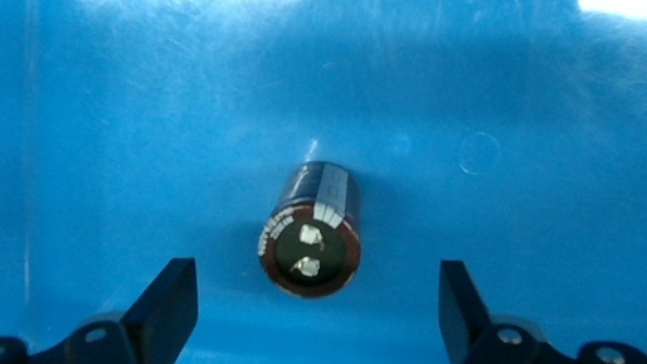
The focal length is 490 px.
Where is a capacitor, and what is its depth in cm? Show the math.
Pixel: (309, 248)
Edge pixels: (273, 209), (361, 253)
Span in pixels = sqrt((361 - 273)**2 + (253 - 209)**2) = 98 px
True span ~ 2.9 cm
Depth = focal length * true span / span in pixels = 490 * 2.9 / 98 = 14.5 cm
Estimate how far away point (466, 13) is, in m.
0.175
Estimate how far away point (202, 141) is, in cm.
18.4
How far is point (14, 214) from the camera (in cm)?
18.5
